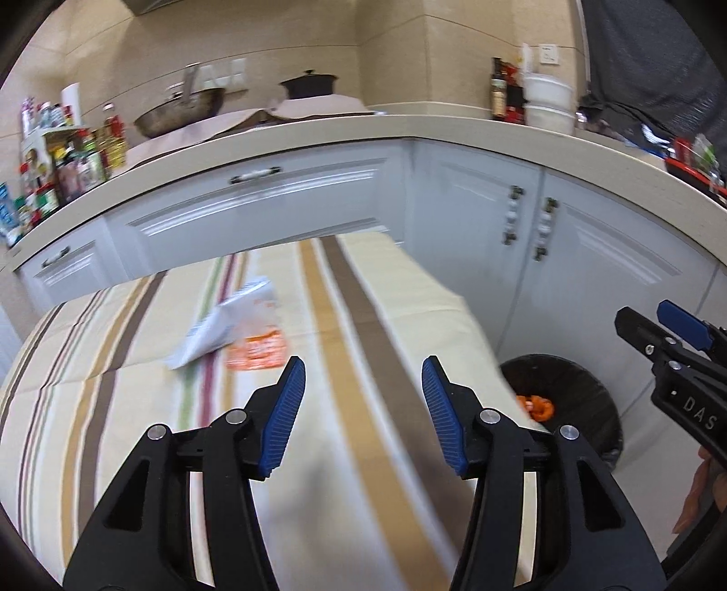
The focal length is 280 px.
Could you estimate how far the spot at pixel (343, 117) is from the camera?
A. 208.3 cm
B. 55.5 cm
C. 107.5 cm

B. 55.5 cm

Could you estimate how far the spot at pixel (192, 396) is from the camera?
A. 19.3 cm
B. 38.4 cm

A. 19.3 cm

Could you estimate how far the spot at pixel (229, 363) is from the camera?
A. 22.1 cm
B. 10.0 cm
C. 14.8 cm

A. 22.1 cm

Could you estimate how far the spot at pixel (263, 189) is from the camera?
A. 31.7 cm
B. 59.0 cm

B. 59.0 cm

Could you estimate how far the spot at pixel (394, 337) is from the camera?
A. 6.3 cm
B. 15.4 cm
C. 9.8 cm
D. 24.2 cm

D. 24.2 cm

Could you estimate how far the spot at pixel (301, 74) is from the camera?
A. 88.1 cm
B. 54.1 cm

A. 88.1 cm

